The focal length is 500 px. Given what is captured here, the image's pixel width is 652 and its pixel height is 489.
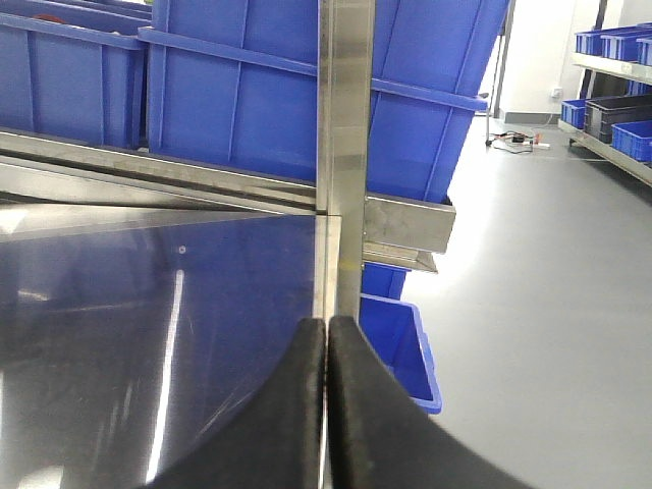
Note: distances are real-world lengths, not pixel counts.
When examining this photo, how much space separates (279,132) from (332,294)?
320 mm

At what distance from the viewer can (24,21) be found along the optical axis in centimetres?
66.0

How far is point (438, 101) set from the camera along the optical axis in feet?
2.203

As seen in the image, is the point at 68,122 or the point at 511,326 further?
the point at 511,326

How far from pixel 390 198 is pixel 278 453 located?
2.173 feet

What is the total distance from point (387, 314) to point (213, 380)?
3.029 ft

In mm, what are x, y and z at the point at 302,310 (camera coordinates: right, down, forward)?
(-21, 72, 445)

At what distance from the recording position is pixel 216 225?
0.620 metres

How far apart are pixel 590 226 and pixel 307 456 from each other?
9.830ft

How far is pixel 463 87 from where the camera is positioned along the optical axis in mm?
679

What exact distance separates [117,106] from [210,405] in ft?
1.721

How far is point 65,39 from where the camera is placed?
2.214ft

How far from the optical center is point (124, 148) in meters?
0.738

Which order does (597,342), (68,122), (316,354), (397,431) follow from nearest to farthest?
(397,431) < (316,354) < (68,122) < (597,342)

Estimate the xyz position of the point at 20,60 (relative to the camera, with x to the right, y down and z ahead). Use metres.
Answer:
(-0.413, -0.228, 0.691)

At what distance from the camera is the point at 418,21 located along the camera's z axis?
2.129ft

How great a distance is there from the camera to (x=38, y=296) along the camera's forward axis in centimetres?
45.0

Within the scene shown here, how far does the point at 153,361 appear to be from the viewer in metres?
0.375

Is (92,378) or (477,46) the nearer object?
(92,378)

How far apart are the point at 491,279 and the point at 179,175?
1.737 m

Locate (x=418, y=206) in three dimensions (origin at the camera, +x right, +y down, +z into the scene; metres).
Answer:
(0.129, -0.031, 0.702)

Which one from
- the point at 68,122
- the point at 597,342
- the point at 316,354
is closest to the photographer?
the point at 316,354
